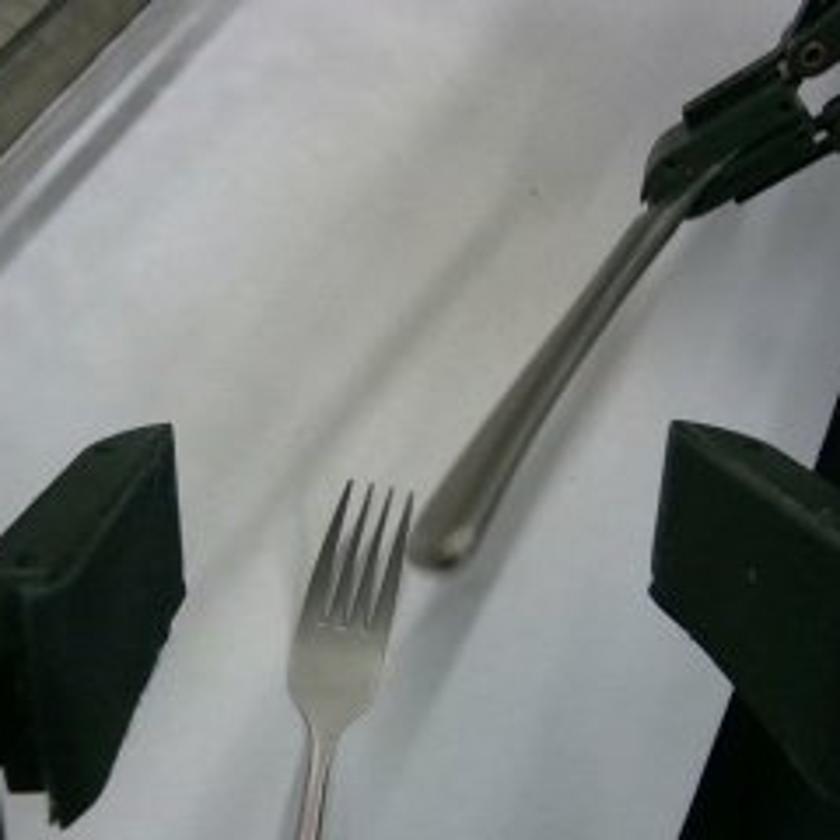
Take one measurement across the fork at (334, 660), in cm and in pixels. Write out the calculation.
Actual span ≈ 2.3 cm
Endpoints: (292, 652), (378, 670)
Span in the image = √((378 − 292)² + (670 − 652)²) = 88 px
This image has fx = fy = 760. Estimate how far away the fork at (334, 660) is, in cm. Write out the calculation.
Distance = focal length × actual span / span in the image = 760 × 2.3 / 88 = 19.9 cm
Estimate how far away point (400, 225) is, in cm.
24.3
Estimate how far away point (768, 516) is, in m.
0.08
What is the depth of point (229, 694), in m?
0.19
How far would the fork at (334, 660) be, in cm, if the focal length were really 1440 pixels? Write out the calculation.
Distance = focal length × actual span / span in the image = 1440 × 2.3 / 88 = 37.6 cm
